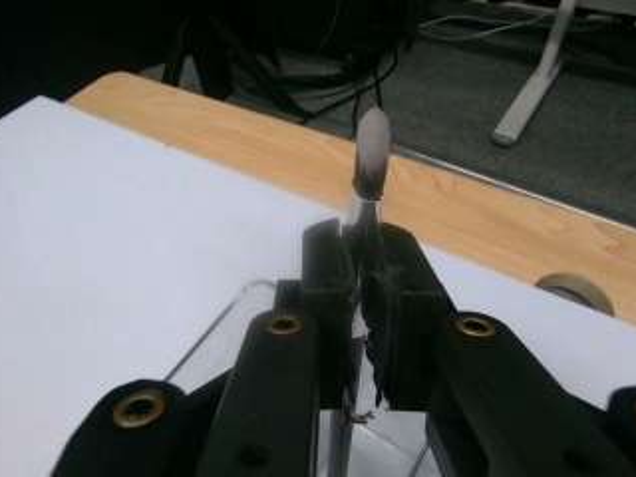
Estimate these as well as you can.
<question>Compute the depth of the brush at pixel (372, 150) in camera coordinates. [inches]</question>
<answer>3.4 inches</answer>
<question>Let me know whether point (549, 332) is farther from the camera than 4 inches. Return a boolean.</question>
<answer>True</answer>
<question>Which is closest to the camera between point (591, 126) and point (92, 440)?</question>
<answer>Point (92, 440)</answer>
